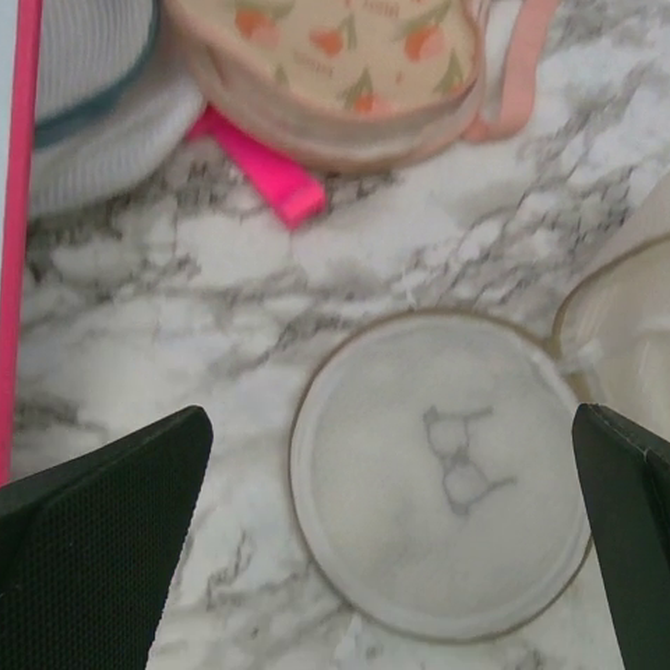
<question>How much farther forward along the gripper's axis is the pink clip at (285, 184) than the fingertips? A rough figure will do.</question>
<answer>18 cm.</answer>
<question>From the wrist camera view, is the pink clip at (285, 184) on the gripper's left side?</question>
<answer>Yes.</answer>
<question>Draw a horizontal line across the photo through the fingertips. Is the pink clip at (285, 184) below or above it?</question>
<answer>Above.</answer>
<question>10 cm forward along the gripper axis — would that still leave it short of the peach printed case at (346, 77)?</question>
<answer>Yes.</answer>
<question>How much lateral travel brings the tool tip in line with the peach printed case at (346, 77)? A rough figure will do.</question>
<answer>3 cm left.</answer>
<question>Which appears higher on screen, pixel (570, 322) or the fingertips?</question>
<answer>Pixel (570, 322).</answer>
